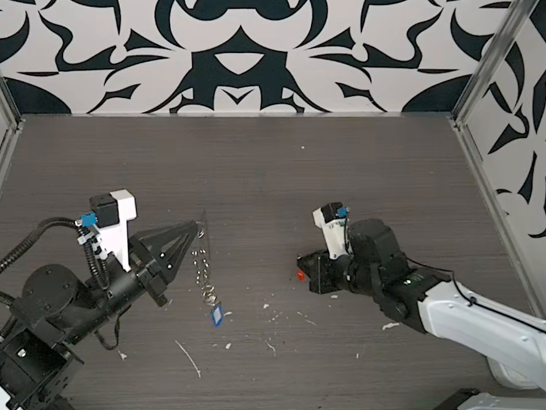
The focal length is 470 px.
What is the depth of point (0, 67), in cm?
115.5
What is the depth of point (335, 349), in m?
0.861
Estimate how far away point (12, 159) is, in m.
1.187
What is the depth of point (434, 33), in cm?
109.4
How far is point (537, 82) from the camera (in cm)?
99.0
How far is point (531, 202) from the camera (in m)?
1.019
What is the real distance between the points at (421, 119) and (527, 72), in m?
0.273
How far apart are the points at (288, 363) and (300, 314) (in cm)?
9.3
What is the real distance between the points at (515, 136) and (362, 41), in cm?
40.4
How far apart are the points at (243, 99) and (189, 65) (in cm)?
17.3
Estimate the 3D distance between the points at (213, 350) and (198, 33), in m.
0.685
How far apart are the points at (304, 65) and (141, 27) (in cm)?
40.4
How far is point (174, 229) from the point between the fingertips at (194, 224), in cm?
3.3
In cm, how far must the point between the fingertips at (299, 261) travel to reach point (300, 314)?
10.7
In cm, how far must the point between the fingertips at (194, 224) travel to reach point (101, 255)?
13.0
